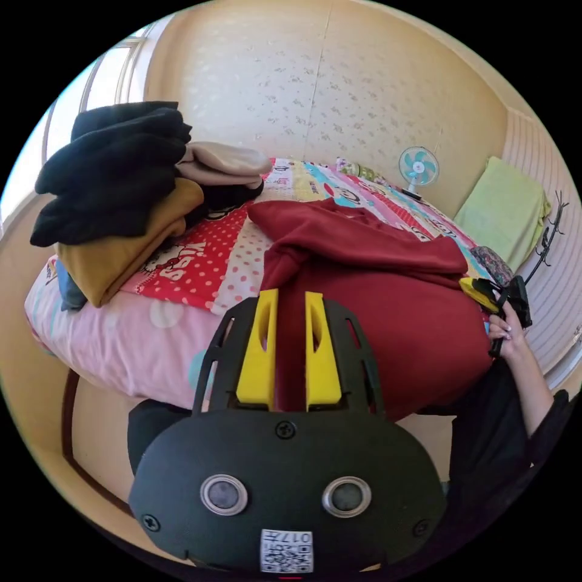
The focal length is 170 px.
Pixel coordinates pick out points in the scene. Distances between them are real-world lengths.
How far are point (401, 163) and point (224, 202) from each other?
5.890ft

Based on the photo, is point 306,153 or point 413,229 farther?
point 306,153

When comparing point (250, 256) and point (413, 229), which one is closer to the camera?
point (250, 256)

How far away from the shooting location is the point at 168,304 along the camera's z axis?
0.590 ft

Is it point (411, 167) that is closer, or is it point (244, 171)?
point (244, 171)

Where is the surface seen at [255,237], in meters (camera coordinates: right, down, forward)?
(-0.073, -0.113, 0.308)

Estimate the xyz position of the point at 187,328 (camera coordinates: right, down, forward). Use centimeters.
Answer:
(-11.9, 3.6, 16.9)

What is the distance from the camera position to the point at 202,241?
286 millimetres

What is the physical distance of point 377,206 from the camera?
679 mm

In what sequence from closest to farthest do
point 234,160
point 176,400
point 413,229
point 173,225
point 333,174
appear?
point 176,400 → point 173,225 → point 234,160 → point 413,229 → point 333,174

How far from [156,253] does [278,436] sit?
0.346m

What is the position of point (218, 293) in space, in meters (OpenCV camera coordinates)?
(-0.093, -0.004, 0.199)

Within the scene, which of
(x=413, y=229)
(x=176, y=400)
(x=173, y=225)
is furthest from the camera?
(x=413, y=229)

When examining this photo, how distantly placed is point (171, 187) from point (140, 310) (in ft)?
0.579

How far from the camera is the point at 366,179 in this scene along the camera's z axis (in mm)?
1242

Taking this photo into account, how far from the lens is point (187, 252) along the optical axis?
0.254m

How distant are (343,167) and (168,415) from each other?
1.809 m

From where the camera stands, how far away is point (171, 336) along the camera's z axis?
0.528 ft

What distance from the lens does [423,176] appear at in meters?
1.092

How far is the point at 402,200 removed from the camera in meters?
1.005

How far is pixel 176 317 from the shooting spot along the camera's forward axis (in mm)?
173

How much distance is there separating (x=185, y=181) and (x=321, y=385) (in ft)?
1.164

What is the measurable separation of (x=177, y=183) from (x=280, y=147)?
62.41 inches
